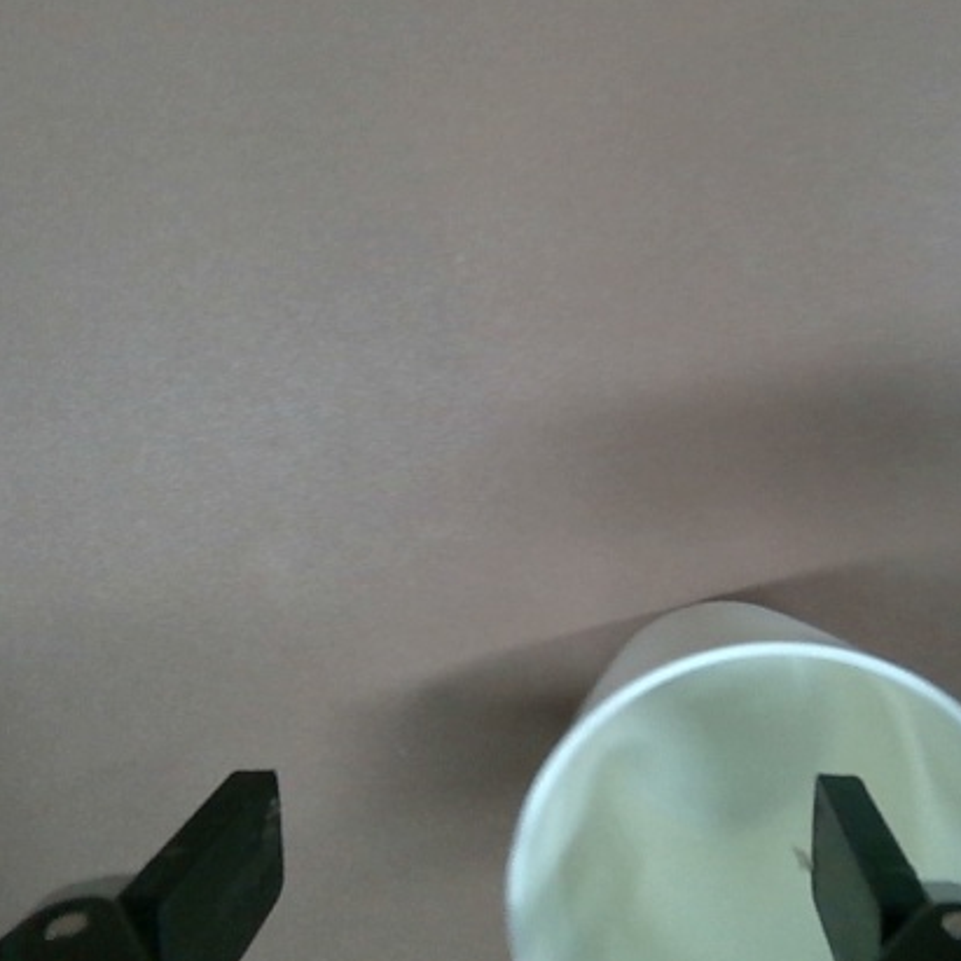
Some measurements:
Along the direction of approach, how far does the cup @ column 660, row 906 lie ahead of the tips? 0.020 m.
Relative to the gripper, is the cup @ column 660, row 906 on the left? Nope.
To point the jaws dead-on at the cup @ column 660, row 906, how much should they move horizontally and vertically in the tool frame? Right by 0.022 m; down by 0.027 m.
